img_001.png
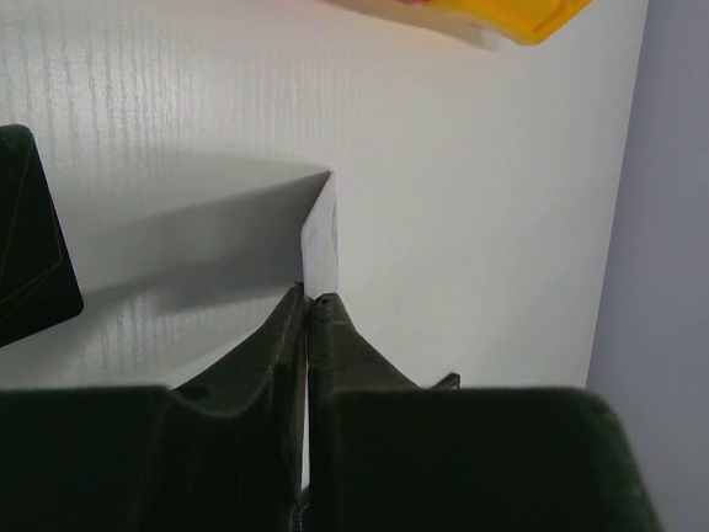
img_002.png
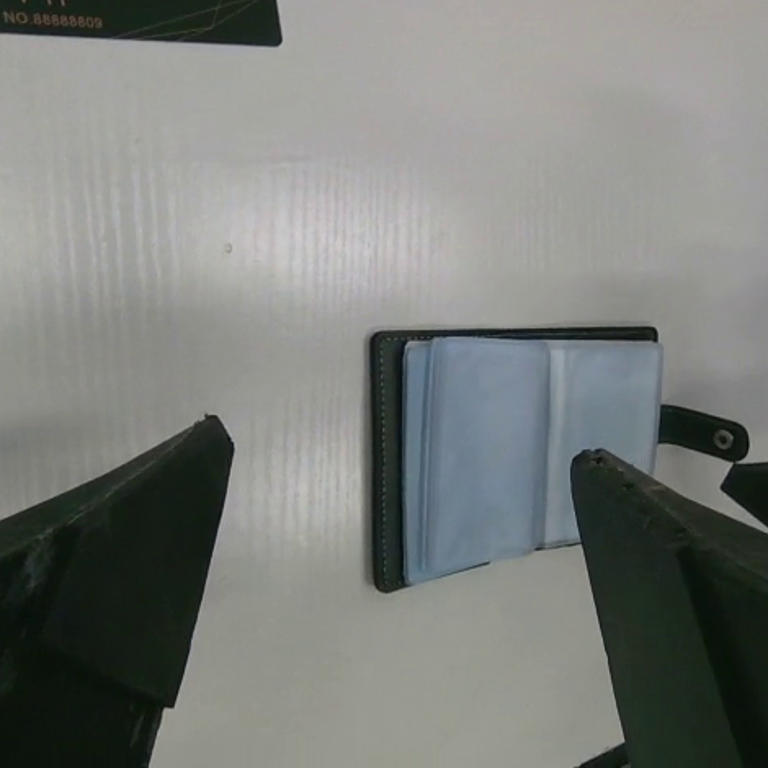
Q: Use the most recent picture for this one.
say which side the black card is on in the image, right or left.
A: left
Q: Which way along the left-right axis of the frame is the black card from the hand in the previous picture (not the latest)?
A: left
